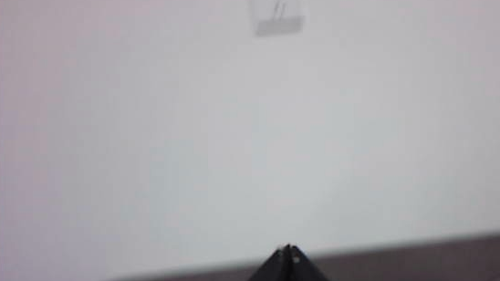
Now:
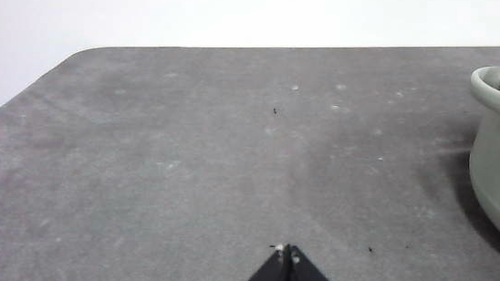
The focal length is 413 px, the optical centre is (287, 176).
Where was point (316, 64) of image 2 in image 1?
out of view
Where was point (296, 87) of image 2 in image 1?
out of view
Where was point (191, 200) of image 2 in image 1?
out of view
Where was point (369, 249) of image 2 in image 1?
out of view
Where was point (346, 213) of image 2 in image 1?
out of view
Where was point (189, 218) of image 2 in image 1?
out of view
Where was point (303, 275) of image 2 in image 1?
on the gripper
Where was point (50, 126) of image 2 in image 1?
out of view
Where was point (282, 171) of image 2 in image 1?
out of view
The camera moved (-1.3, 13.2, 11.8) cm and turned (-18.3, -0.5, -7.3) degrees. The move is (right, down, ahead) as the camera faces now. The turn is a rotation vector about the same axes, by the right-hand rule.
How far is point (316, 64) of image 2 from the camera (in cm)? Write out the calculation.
Match in image 1: out of view, so can't triangulate
Depth by eye ~ 66.3 cm
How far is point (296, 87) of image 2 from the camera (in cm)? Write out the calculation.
Match in image 1: out of view, so can't triangulate
Depth by eye ~ 58.1 cm
